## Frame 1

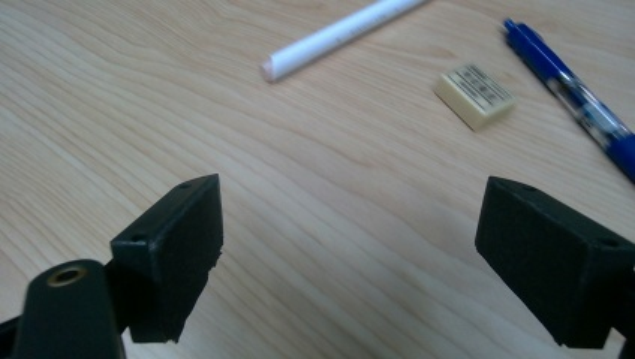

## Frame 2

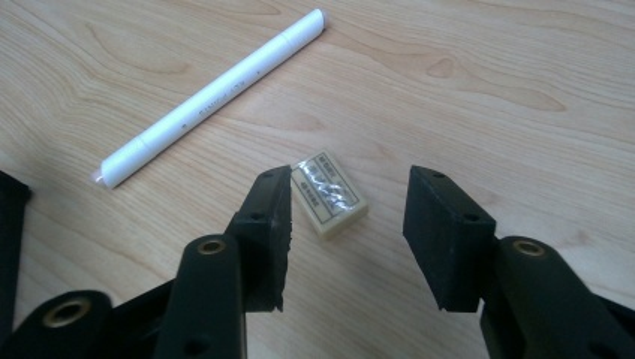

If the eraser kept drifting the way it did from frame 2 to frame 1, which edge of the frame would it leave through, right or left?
right
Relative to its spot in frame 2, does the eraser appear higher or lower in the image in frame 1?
higher
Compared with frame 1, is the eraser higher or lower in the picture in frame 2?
lower
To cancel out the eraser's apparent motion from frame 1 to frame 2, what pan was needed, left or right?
left
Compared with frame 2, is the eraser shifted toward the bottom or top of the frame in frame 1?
top
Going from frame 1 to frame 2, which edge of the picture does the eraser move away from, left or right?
right
